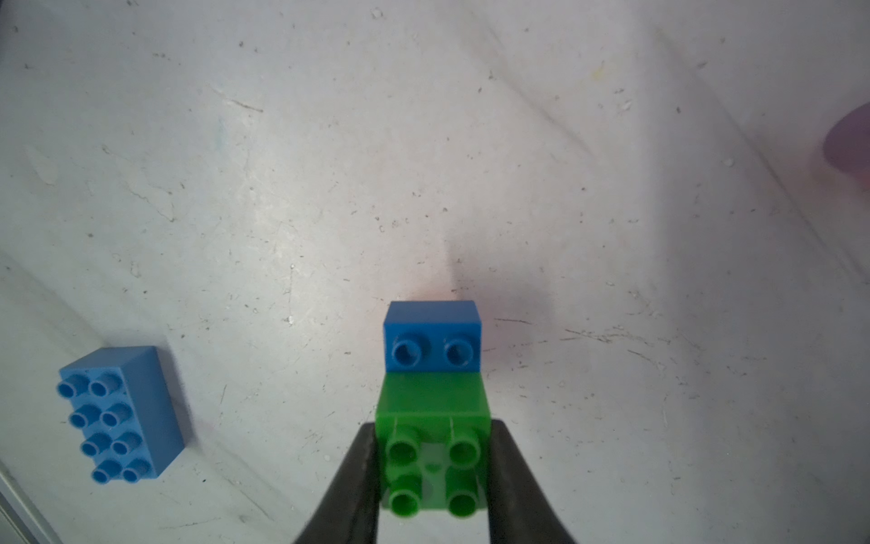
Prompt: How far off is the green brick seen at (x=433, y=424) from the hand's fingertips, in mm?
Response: roughly 17 mm

